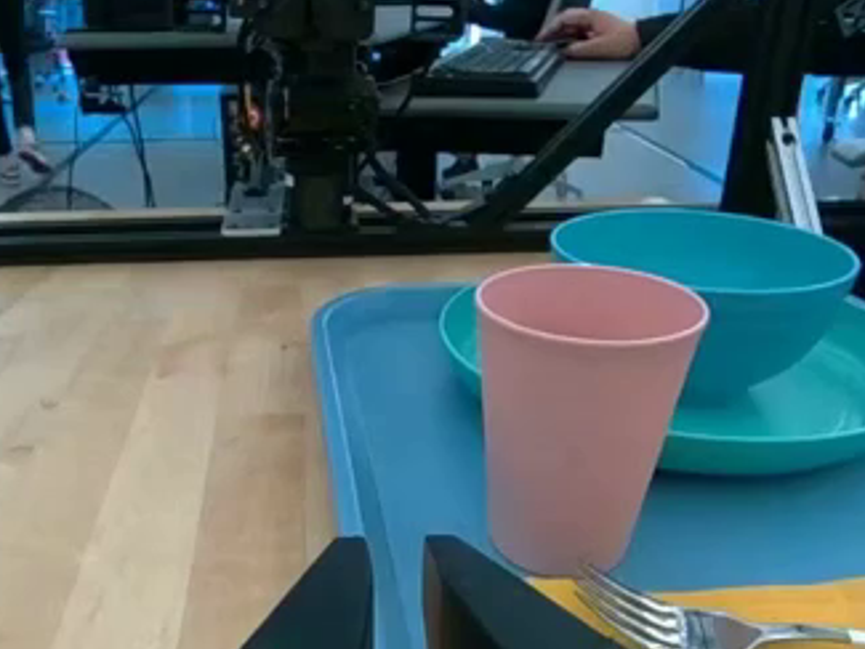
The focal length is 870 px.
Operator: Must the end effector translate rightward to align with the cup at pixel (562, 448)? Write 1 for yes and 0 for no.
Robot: 1
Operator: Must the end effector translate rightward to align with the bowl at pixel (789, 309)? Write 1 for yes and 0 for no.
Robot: 1
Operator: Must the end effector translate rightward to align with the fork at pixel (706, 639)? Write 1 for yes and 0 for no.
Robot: 1
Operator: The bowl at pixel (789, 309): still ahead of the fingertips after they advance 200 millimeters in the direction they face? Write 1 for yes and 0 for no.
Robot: 1
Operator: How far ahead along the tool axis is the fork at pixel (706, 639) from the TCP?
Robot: About 166 millimeters
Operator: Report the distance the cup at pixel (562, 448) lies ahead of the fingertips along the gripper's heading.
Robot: About 200 millimeters
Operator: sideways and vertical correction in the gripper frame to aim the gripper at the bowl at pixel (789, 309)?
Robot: Right by 220 millimeters / down by 38 millimeters
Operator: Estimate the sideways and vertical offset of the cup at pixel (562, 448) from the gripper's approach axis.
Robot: Right by 84 millimeters / down by 66 millimeters
